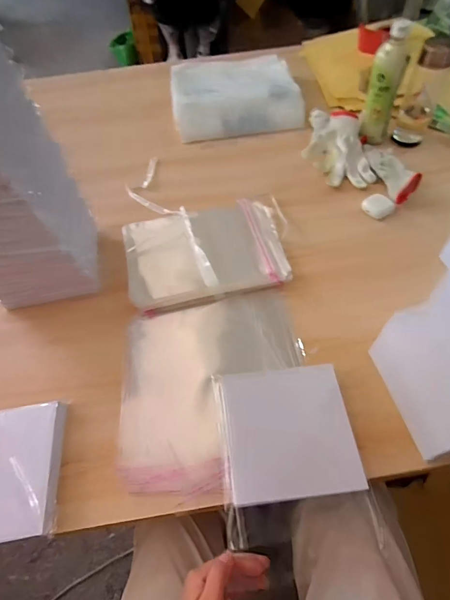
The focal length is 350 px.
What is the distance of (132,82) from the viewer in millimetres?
859

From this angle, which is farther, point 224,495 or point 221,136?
point 221,136

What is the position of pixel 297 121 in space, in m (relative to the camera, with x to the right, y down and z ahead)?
(0.170, -0.417, 0.824)

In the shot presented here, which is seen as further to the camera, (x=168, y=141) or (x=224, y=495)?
(x=168, y=141)

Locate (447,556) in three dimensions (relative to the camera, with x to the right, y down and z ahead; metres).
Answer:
(0.486, 0.561, 0.770)

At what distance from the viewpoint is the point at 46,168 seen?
1.545 feet

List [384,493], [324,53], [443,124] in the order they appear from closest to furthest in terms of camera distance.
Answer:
[384,493] < [443,124] < [324,53]

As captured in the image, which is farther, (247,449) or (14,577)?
(14,577)

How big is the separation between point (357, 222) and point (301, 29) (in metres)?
2.242

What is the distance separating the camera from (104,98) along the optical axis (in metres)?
0.804

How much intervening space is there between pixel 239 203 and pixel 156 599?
1.990 feet

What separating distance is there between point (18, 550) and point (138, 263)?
1063 mm

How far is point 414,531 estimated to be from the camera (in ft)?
2.683

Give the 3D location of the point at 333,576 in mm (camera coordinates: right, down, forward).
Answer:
(133, 340, 433)

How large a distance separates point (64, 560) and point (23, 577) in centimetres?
11.4

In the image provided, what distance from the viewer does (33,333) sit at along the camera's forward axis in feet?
2.006

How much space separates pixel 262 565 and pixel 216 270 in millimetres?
386

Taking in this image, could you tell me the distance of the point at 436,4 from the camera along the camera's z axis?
3.325 ft

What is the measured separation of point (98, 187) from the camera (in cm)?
69.8

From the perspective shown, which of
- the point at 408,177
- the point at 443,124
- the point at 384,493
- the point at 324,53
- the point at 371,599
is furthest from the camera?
the point at 324,53

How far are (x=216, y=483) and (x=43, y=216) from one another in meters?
0.399

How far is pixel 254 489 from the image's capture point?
0.398 m

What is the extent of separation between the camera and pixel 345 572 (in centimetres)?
42.2
